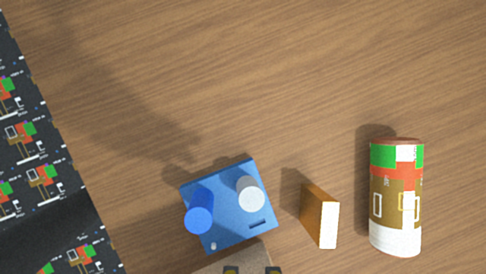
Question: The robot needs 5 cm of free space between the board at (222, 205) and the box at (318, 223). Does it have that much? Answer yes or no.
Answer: no

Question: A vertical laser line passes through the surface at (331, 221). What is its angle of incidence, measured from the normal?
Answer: 0 degrees

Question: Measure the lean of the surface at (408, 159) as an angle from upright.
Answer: 82 degrees

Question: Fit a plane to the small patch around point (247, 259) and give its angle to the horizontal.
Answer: 90 degrees

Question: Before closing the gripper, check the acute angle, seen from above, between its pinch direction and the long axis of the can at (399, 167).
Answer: 87 degrees

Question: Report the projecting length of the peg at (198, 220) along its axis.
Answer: 6 cm

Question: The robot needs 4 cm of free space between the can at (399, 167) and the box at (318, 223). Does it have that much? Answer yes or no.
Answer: yes

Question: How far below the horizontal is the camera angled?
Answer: 83 degrees

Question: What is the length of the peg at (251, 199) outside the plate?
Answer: 5 cm

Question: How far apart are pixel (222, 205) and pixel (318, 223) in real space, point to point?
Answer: 11 cm

